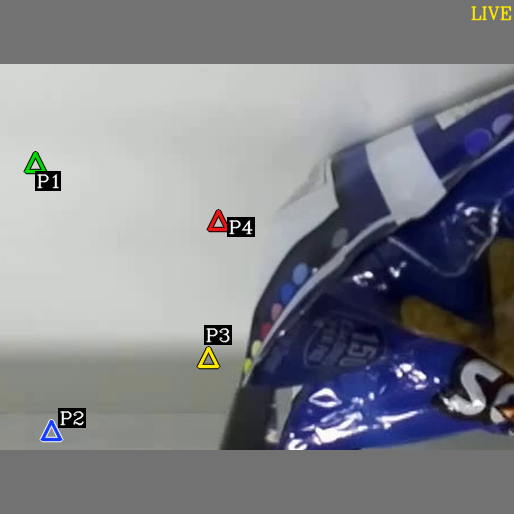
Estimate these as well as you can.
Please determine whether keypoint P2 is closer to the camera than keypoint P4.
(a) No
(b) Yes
a
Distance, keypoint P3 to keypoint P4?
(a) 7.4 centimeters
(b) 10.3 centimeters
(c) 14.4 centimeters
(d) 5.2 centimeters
b
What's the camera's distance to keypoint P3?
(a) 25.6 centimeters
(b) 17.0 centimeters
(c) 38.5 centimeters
c
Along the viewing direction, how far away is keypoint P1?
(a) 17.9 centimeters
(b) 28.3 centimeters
b
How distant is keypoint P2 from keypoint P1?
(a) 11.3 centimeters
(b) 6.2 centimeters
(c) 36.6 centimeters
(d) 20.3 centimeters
d
